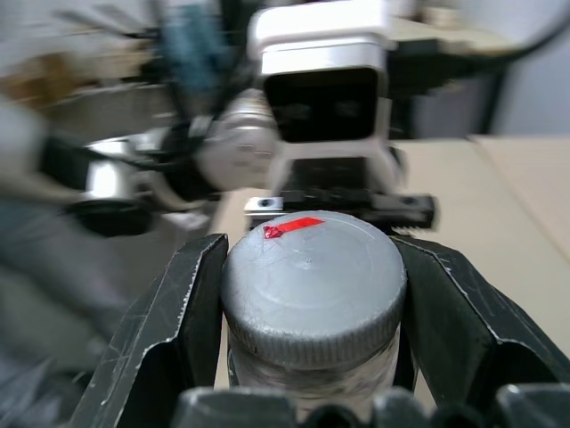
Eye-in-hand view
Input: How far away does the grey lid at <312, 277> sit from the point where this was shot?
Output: That's 8.6 cm.
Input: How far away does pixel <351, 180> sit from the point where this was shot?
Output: That's 15.6 cm.
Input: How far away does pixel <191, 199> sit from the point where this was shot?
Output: That's 28.6 cm.
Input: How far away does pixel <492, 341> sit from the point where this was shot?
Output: That's 6.0 cm.
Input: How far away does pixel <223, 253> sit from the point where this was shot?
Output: That's 9.5 cm.
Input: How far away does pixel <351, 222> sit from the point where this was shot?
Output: That's 10.0 cm.
